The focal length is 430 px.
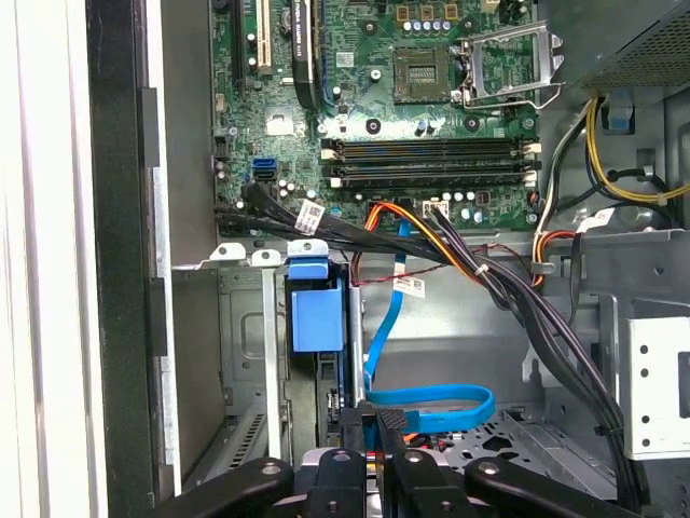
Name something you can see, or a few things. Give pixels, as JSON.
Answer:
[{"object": "looped blue cable", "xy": [433, 394]}]

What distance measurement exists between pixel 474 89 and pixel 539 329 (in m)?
0.189

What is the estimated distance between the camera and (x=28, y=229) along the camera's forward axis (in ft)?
1.118

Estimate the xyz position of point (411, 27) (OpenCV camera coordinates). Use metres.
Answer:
(0.052, -0.181, 0.323)

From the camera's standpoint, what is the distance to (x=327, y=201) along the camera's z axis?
324 millimetres

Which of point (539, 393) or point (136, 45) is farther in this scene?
point (539, 393)

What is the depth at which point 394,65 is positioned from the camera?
0.324 metres

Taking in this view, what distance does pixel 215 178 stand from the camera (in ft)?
1.046

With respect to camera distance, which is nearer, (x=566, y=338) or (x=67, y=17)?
(x=566, y=338)

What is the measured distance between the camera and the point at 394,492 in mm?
111

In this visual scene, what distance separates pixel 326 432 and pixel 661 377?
147 mm

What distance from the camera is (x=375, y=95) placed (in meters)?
0.324

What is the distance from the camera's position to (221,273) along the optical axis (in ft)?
1.097

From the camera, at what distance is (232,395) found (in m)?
0.333

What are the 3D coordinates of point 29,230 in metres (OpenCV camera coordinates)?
(-0.253, -0.028, 0.341)

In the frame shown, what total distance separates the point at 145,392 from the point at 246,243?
0.175 metres

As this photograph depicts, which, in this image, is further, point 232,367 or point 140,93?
point 232,367

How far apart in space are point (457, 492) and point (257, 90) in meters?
0.304
